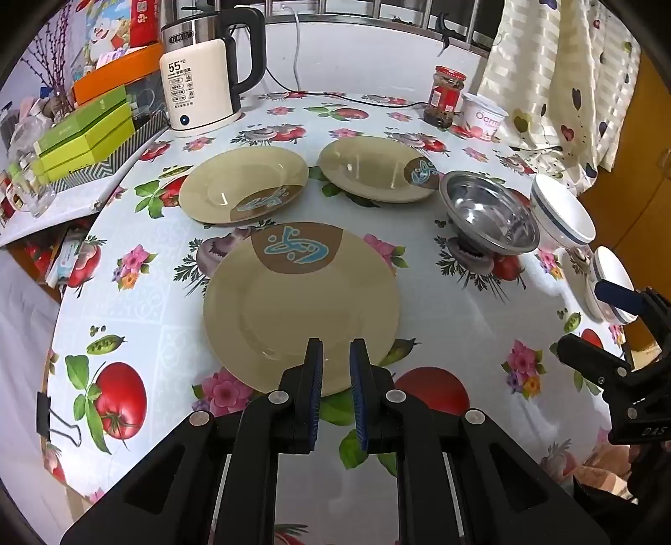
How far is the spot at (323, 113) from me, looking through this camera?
16.7 in
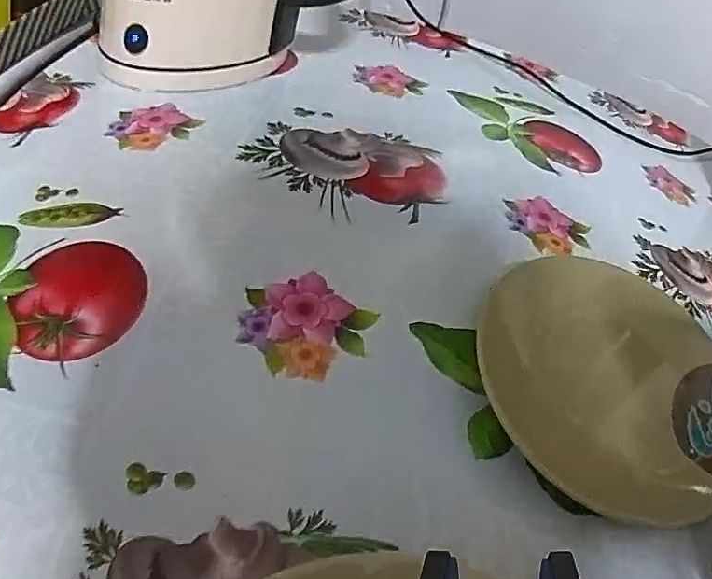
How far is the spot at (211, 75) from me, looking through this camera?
14.1 in
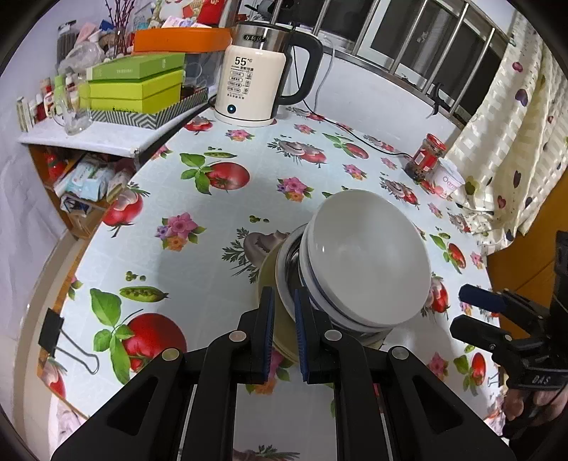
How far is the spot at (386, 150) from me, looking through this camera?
22.7 in
